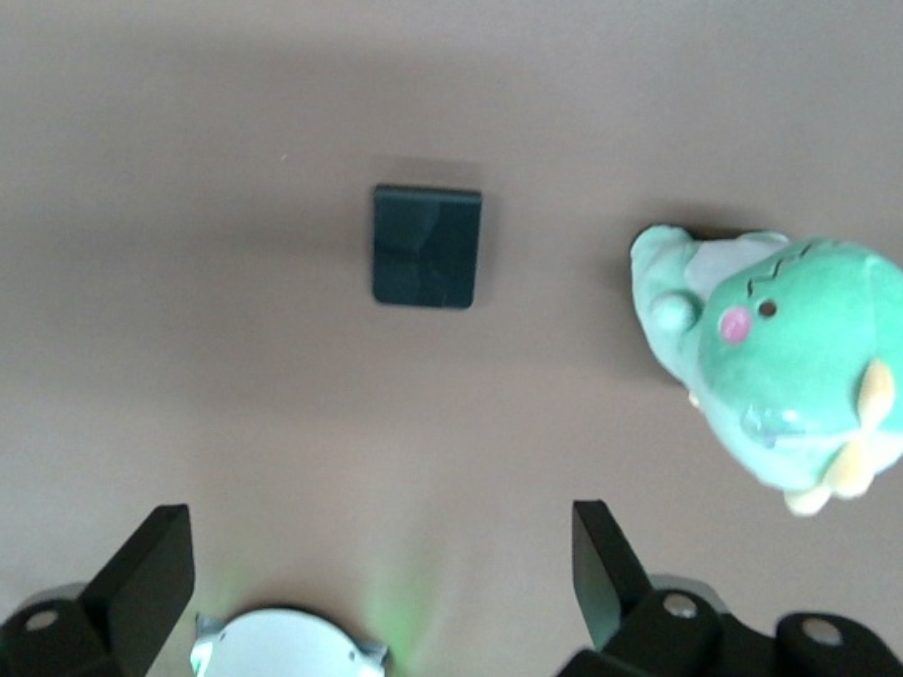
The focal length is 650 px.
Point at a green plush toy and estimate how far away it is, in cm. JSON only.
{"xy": [801, 343], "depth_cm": 28.1}
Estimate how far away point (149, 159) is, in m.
0.439
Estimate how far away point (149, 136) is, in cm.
43.2
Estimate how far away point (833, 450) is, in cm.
28.5
